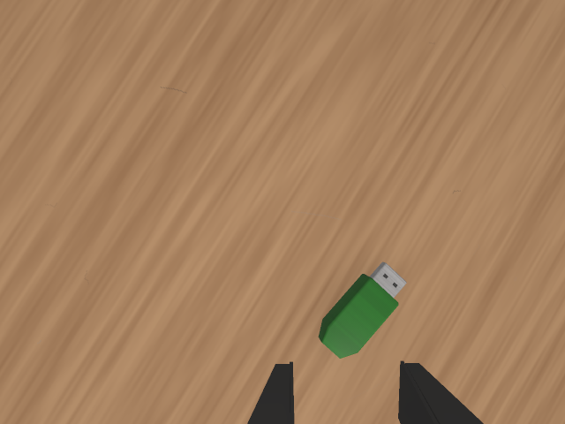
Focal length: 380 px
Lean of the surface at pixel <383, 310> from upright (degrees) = 90
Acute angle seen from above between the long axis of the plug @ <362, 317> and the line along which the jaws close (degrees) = 47
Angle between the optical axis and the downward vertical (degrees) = 6
